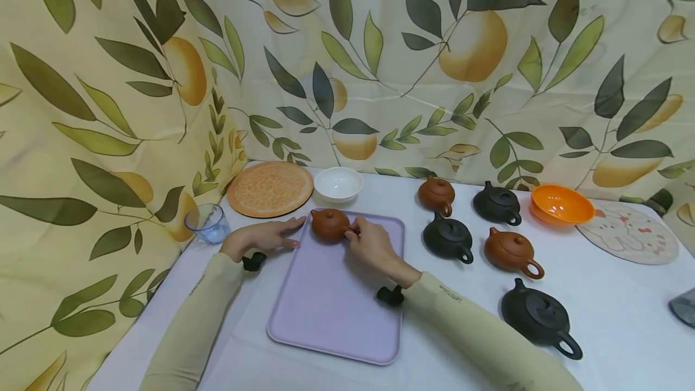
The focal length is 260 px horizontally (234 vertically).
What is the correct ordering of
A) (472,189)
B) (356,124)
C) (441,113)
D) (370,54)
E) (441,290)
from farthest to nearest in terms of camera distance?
(472,189) → (356,124) → (441,113) → (370,54) → (441,290)

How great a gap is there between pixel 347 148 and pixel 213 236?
368 millimetres

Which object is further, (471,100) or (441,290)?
(471,100)

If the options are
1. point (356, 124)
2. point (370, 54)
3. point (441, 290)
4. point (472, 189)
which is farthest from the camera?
point (472, 189)

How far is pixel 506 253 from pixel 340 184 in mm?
358

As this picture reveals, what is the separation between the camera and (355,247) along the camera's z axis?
0.46 m

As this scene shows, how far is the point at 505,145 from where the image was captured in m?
0.55

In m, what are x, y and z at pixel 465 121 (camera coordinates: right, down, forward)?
(0.255, -0.163, 0.515)

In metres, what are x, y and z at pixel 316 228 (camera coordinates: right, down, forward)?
(-0.040, 0.073, 0.531)

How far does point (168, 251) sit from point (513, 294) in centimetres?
61.5

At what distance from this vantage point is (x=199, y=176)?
523 mm

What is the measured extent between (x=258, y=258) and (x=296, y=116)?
1.155ft

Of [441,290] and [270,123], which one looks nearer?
[441,290]

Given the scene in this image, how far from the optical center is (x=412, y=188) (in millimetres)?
649

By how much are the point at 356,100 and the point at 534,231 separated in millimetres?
485

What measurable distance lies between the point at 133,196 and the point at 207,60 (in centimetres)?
31.7

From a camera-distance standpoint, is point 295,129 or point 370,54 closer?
point 370,54

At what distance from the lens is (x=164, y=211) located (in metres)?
0.46

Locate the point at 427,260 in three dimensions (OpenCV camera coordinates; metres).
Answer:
(0.178, 0.140, 0.510)

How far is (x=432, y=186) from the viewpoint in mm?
578

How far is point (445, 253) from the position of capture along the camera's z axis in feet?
1.66

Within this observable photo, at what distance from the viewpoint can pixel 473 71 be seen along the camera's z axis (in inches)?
18.02

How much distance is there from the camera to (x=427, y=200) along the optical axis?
590mm
